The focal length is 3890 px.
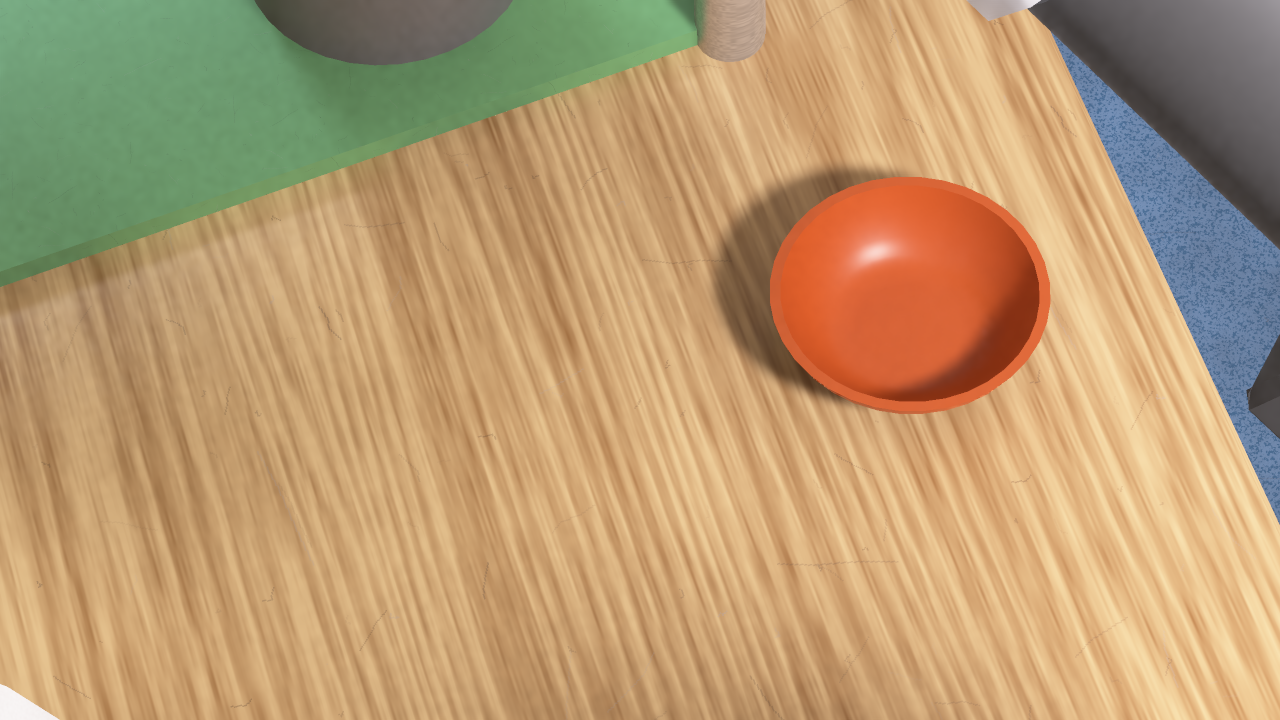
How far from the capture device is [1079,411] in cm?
108.0

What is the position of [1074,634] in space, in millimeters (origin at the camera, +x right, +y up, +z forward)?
(117, -74, 1043)

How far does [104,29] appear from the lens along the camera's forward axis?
3.780 ft

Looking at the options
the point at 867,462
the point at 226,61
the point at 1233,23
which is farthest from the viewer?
the point at 226,61

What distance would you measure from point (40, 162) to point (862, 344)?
245 millimetres

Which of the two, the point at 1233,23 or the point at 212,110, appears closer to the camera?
the point at 1233,23

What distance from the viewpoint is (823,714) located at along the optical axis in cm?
103.3

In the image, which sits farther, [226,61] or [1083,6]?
[226,61]

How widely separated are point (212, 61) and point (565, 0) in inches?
4.16

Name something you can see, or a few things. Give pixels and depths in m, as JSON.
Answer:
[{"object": "bowl", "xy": [910, 294], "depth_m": 1.098}]

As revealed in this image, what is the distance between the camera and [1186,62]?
0.581 meters

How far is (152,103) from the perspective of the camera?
113.7 centimetres

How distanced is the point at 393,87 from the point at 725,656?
208 mm

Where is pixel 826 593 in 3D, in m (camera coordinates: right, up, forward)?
(0.050, -0.063, 1.052)

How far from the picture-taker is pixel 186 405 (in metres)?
1.090

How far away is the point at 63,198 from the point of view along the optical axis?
1120 mm

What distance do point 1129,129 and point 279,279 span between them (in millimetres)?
1191

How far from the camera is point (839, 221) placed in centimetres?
109.6
